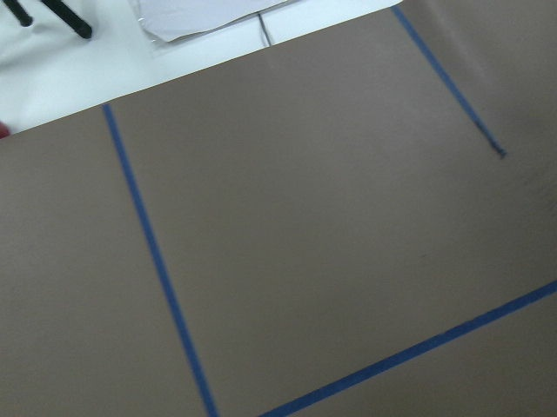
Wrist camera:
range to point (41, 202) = 453 mm
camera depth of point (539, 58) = 511 mm
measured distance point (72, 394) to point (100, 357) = 40 mm
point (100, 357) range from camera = 395 mm
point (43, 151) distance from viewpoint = 475 mm
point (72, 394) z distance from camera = 384 mm
